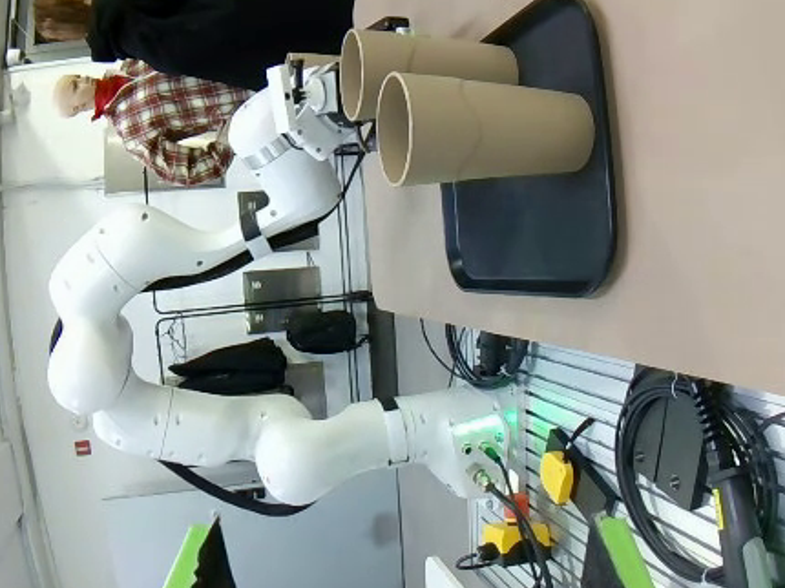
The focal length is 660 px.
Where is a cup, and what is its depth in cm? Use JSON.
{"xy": [450, 128], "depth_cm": 44.3}
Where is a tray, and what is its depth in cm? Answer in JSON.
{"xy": [523, 236], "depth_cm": 63.0}
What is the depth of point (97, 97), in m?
2.17
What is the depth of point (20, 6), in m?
3.81
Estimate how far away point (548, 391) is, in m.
0.91
